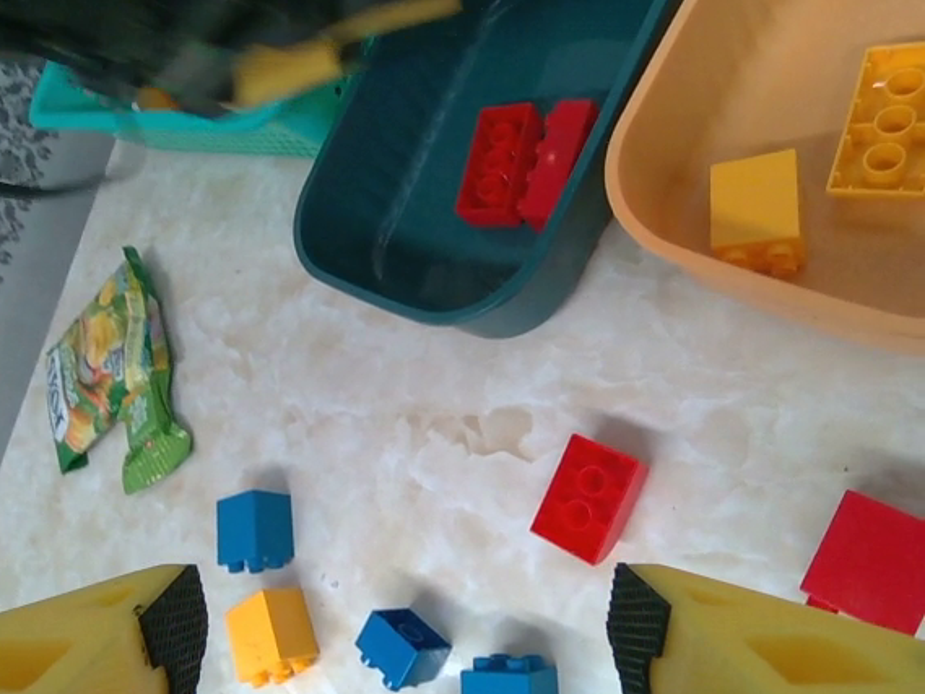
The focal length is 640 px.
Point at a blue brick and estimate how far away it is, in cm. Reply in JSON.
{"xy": [399, 644], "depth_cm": 29.2}
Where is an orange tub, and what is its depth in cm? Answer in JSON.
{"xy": [753, 72], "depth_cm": 29.8}
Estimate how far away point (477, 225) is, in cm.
36.5
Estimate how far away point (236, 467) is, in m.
0.430
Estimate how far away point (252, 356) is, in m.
0.453
